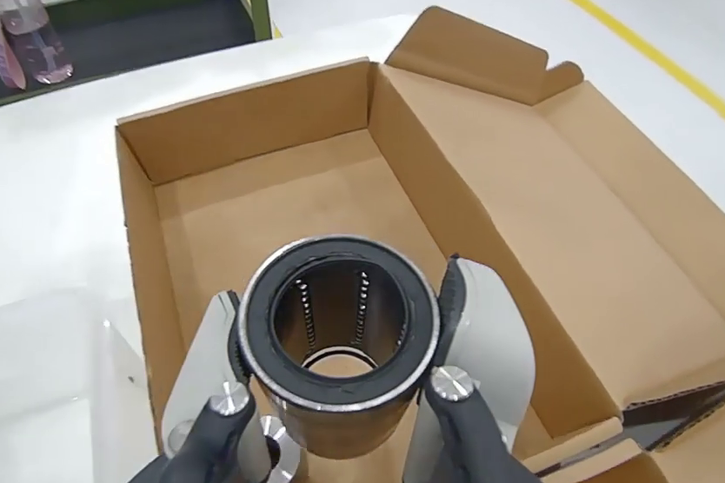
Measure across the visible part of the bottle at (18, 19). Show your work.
Actual span ≈ 7.8 cm
Opposite edges: (2, 27), (43, 8)
Span in pixels = sqrt((43 - 2)^2 + (27 - 8)^2) = 45 px
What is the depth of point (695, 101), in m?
1.415
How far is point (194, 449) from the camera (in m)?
0.078
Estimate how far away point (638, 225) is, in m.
0.355
